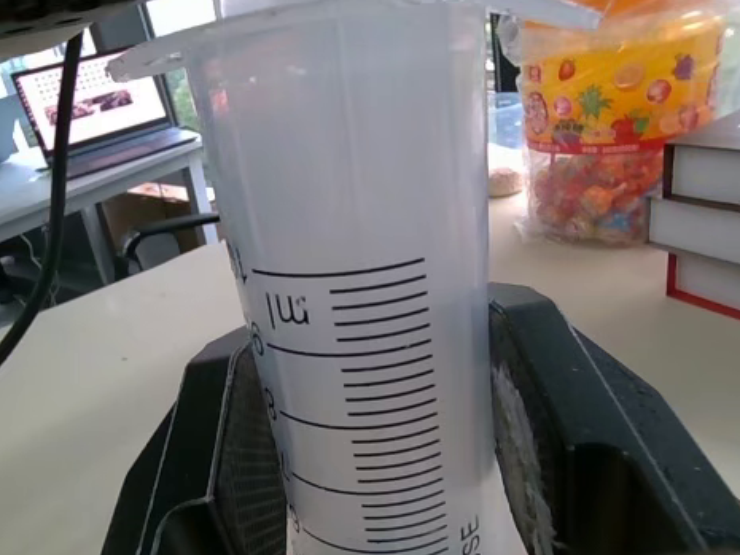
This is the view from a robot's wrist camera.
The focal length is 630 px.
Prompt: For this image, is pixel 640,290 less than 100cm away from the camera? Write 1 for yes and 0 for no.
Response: 1

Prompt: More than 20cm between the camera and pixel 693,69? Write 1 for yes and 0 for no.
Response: 1

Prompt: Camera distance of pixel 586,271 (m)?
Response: 0.464m

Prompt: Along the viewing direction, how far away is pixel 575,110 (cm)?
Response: 44.9cm

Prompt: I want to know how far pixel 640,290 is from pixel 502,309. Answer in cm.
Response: 38.2cm

